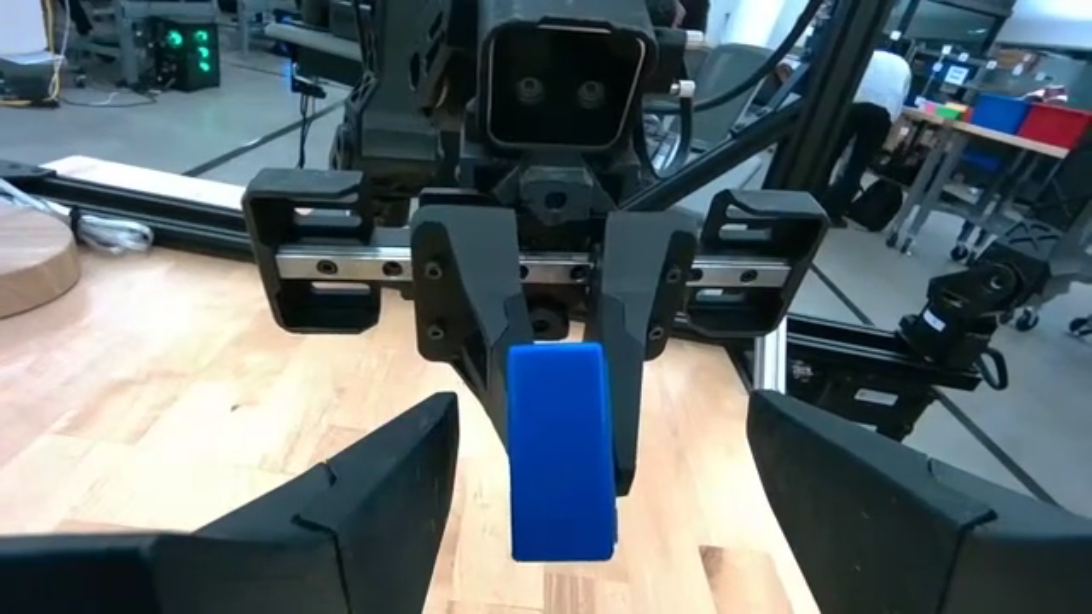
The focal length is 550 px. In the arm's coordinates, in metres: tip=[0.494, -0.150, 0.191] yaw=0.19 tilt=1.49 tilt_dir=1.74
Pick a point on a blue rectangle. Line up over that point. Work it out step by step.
Blue rectangle: pixel (558, 391)
Going straight down, the gripper lands at: (601, 408)
Error right in the picture ≈ -0.010 m
Error up in the picture ≈ -0.002 m
Picture right, in the arm's axes = (cos(yaw), sin(yaw)) = (cos(0.19), sin(0.19)) = (0.982, 0.189)
Picture up, in the arm's axes = (-sin(yaw), cos(yaw)) = (-0.189, 0.982)
Move = error right × picture right + error up × picture up = -0.010 × (0.982, 0.189) + (-0.002) × (-0.189, 0.982) = (-0.009, -0.004) m
New position = tip + move = (0.494, -0.150) + (-0.009, -0.004) = (0.485, -0.154) m
Length of the move = √((-0.009)² + (-0.004)²) = 0.010 m
Lined up already (within 0.02 m)? 0.010 < 0.02, so yes
